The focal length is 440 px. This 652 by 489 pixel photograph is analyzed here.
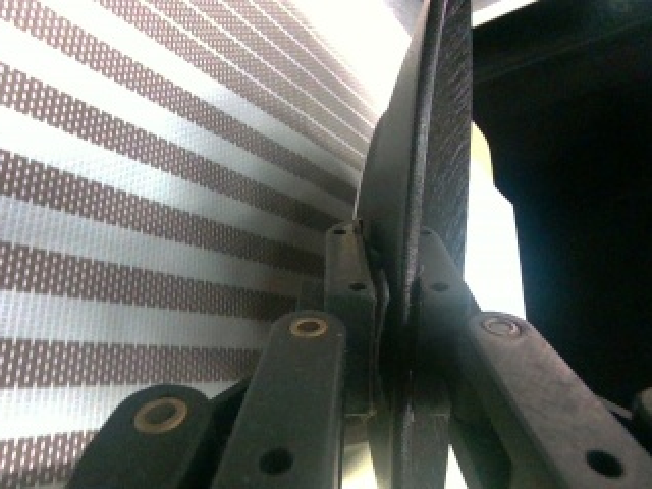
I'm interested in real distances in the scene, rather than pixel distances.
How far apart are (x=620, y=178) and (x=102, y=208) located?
4.151ft

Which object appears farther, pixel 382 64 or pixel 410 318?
pixel 382 64

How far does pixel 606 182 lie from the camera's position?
110.7 centimetres

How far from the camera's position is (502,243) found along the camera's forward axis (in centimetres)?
50.4

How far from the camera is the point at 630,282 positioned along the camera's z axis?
1035 millimetres

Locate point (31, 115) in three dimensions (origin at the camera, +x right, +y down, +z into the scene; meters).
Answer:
(-0.077, -0.034, 0.117)

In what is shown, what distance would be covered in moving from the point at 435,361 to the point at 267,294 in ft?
0.350

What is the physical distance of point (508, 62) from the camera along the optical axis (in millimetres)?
1253

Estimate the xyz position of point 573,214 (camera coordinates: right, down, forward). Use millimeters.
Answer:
(642, -77, 1128)

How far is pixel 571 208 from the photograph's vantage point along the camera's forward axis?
1.133 metres

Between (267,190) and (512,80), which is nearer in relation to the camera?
(267,190)

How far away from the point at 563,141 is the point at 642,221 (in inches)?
11.22

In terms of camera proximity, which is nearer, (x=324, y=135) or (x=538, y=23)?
(x=324, y=135)

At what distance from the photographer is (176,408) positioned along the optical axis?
0.059 metres

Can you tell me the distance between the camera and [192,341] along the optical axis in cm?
14.7

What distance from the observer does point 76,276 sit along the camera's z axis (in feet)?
0.393

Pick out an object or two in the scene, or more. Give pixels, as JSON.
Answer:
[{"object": "plate", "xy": [445, 123]}]
